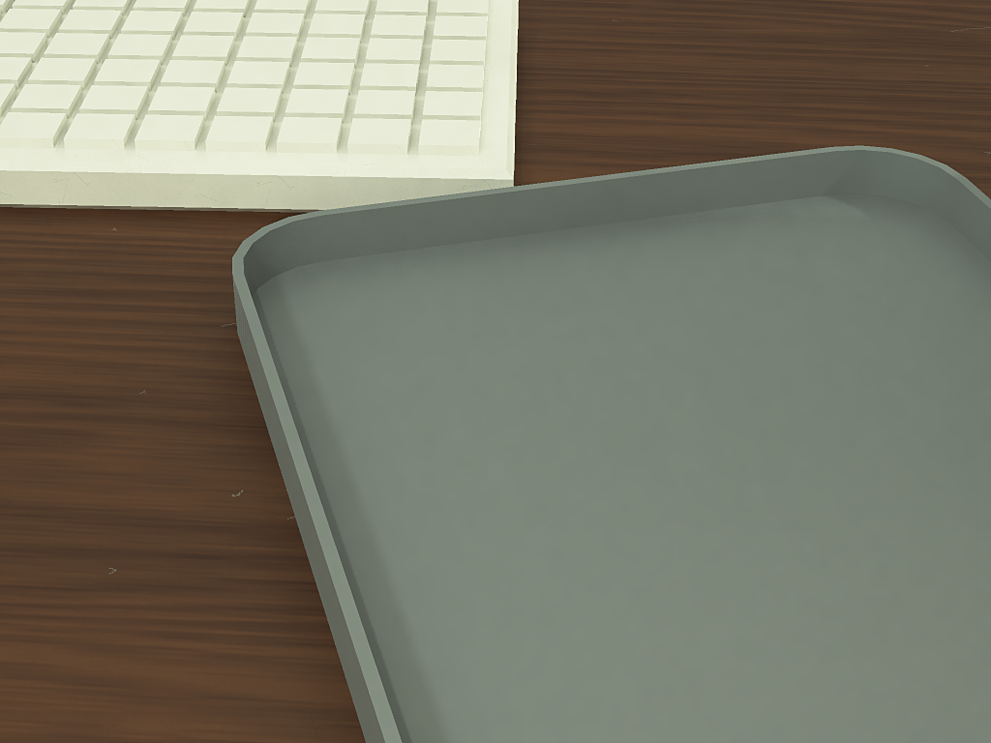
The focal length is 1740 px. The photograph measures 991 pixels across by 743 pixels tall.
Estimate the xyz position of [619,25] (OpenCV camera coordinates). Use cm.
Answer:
(4.1, -11.5, 58.2)

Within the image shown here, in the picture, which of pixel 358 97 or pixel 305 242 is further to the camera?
pixel 358 97

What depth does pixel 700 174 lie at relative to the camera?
18.05 inches

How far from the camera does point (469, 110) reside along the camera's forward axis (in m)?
0.484

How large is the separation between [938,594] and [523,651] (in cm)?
8.2

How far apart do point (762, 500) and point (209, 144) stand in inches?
7.52

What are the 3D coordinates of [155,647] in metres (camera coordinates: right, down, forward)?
(-0.063, 0.051, 0.324)

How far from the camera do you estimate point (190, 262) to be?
17.53 inches

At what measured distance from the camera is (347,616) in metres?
0.308

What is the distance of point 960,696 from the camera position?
1.020 ft

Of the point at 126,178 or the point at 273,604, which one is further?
the point at 126,178

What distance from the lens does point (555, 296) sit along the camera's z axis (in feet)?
1.400

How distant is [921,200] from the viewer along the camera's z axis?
18.40 inches

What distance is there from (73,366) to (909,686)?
20.3 centimetres

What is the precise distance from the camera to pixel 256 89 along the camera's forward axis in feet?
1.622

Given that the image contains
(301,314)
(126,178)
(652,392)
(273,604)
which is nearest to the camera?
(273,604)

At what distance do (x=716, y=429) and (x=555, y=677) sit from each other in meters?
0.087

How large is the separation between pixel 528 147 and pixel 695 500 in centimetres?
17.4

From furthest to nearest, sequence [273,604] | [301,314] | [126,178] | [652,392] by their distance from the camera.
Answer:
[126,178] → [301,314] → [652,392] → [273,604]

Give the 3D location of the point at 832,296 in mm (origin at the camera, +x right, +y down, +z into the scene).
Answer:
(83, -18, 428)

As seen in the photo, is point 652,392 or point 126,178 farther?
point 126,178

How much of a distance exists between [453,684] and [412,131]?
0.681 feet

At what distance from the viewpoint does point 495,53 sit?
1.723 feet
